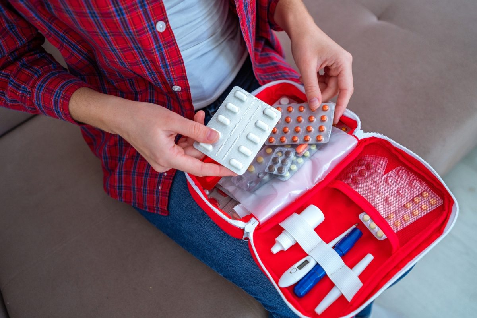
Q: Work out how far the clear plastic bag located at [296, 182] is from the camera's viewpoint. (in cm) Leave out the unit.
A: 51.2
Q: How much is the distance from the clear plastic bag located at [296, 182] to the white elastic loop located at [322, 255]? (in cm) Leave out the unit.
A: 9.3
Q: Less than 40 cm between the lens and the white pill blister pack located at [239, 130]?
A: No.
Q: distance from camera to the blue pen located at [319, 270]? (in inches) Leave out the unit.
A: 19.4
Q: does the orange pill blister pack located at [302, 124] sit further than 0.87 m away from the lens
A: No.
